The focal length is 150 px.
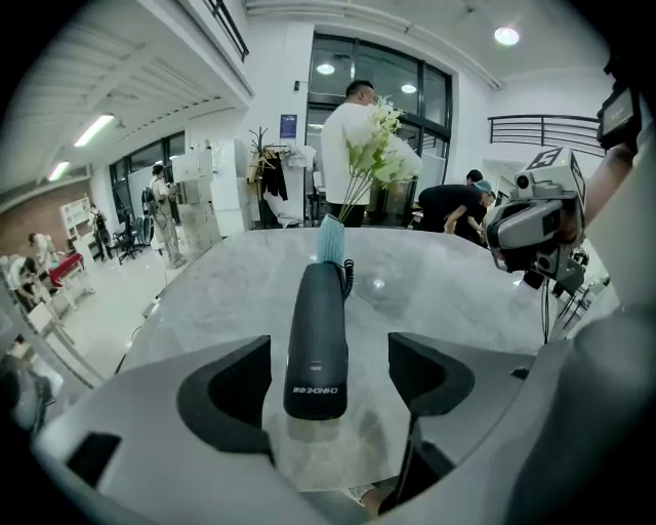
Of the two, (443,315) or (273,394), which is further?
(443,315)

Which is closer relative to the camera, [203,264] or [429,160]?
[203,264]

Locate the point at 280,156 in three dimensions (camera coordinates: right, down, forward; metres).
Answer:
(-0.874, -1.877, 2.372)

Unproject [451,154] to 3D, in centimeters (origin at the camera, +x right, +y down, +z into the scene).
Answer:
(316.2, -280.0, 291.2)

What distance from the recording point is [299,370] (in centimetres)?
9.5

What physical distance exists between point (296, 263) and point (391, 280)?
22.3cm

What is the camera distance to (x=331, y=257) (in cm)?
29.8

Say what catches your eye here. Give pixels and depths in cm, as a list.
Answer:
- handset (317, 338): 11.6 cm
- person (349, 144): 19.4 cm

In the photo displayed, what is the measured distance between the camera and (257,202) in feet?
8.774

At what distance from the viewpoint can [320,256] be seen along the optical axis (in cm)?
30.0

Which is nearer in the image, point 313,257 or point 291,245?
point 313,257

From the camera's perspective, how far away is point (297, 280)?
0.309 m

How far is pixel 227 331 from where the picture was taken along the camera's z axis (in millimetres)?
188

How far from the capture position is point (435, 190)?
144.5 cm

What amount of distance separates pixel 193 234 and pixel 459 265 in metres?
3.672

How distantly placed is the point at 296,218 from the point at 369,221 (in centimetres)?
169.7

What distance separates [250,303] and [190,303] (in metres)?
0.124

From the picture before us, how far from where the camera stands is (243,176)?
2.277 m
